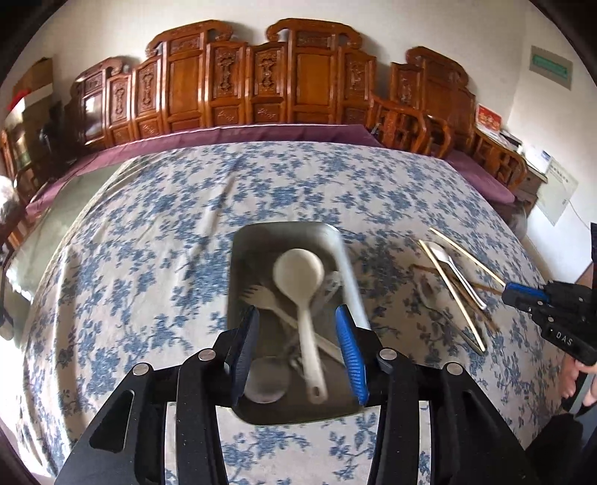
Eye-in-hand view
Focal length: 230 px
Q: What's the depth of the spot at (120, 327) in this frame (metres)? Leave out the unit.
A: 0.210
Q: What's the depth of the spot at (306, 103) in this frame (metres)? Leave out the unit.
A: 1.037
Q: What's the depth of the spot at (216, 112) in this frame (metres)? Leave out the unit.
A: 1.014
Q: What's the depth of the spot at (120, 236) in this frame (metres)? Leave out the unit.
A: 0.313
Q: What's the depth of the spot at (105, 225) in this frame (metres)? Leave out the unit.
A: 0.328
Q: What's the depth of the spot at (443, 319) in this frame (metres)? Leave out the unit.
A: 0.248
